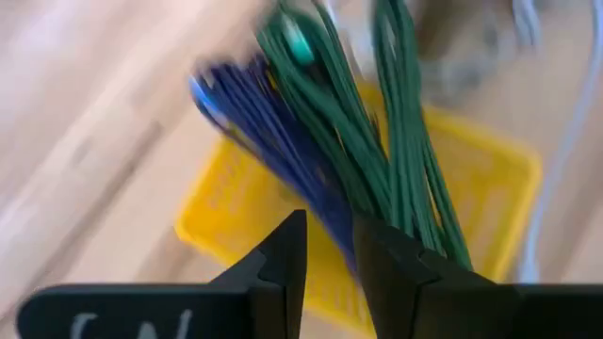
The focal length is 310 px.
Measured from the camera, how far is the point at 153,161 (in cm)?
22.3

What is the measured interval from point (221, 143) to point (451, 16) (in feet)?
0.608

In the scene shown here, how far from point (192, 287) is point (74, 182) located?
245mm

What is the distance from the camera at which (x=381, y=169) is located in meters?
0.142

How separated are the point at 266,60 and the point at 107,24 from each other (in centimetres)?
18.7

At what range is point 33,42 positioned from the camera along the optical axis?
0.247 m

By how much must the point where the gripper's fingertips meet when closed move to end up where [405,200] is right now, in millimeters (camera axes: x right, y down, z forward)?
(36, -7, 29)

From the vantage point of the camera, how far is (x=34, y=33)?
24.8 cm

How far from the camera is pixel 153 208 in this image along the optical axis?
0.712ft

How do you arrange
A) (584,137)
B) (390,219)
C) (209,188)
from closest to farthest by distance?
(390,219), (209,188), (584,137)

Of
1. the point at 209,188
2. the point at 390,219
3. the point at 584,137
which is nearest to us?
the point at 390,219

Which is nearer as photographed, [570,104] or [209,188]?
[209,188]

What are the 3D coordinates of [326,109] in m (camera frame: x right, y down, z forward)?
(0.010, -0.029, 0.140)

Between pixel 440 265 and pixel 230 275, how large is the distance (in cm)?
4.5

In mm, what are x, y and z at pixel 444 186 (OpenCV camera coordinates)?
(67, 7, 146)

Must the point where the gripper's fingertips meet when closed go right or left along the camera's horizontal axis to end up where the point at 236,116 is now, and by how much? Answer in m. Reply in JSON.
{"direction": "left", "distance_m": 0.043}

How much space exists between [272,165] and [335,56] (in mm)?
59

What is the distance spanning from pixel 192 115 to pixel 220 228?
0.099 meters

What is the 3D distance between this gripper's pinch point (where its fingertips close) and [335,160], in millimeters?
44

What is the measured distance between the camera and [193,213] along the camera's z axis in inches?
6.30

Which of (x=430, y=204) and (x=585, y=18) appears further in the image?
(x=585, y=18)

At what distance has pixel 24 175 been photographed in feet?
0.746

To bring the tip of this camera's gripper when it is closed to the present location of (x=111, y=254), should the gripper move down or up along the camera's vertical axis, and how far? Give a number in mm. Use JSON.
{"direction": "down", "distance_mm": 39}

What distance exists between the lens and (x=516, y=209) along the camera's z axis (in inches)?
5.81

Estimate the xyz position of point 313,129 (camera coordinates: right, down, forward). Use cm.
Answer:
(0.4, -2.1, 14.6)

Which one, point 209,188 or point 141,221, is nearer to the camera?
point 209,188

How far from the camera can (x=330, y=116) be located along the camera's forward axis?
0.141 metres
